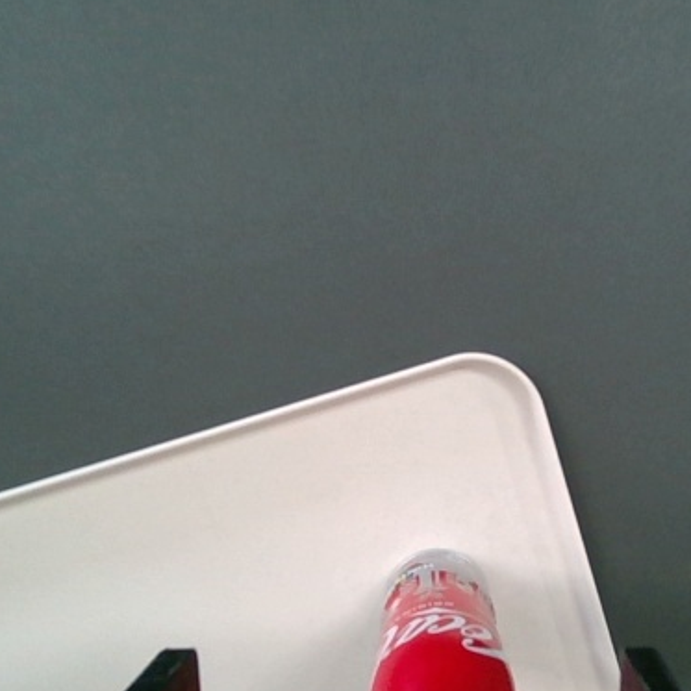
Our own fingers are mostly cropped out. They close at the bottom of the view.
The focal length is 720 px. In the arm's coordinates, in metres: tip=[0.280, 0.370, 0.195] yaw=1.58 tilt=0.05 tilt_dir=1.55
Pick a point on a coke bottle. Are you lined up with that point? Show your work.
Coke bottle: at (443, 671)
Spot straight below the gripper: (407, 476)
Offset right in the picture ≈ 0.010 m
Offset up in the picture ≈ -0.027 m
Picture right, in the arm's axes = (cos(yaw), sin(yaw)) = (cos(1.58), sin(1.58)) = (-0.009, 1.000)
Picture up, in the arm's axes = (-sin(yaw), cos(yaw)) = (-1.000, -0.009)
Move = offset right * picture right + offset up * picture up = 0.010 * (-0.009, 1.000) + (-0.027) * (-1.000, -0.009) = (0.027, 0.010) m
Target = tip + move = (0.280, 0.370) + (0.027, 0.010) = (0.307, 0.380) m
Distance to move = sqrt(0.027^2 + 0.010^2) = 0.029 m
Lined up (within 0.02 m)? 0.029 >= 0.02, so no
